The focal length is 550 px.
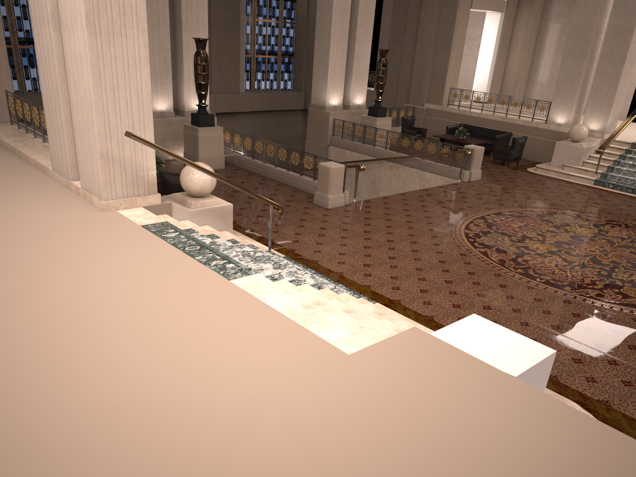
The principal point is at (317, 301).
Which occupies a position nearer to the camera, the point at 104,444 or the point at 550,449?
the point at 104,444

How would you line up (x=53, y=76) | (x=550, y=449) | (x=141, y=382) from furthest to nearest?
1. (x=53, y=76)
2. (x=141, y=382)
3. (x=550, y=449)

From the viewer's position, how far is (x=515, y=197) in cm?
1258

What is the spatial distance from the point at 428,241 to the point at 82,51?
19.3ft

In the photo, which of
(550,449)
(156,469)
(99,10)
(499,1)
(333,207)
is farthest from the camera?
(499,1)

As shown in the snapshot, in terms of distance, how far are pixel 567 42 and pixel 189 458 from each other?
16803 mm

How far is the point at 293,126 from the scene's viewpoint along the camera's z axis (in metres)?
24.8

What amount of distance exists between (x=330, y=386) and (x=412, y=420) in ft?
1.92

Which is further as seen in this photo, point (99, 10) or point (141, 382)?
point (99, 10)

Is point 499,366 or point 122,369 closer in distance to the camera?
point 122,369

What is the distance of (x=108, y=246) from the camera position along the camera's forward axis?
18.2ft

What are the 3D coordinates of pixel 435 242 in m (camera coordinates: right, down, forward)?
(2.01, -1.00, 9.34)

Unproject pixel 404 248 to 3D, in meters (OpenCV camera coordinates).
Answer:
(1.42, -0.86, 8.96)

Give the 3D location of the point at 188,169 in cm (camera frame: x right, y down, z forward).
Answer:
(-177, -181, 748)

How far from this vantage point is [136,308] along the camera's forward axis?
14.5 ft

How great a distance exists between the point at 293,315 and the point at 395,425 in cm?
151

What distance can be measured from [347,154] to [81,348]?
13.6 m

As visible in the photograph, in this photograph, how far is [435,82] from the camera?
1915cm

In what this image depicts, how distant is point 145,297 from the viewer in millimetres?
4607

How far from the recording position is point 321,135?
16944 mm

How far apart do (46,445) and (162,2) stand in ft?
39.9

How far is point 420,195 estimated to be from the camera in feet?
39.8

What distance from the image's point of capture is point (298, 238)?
903cm
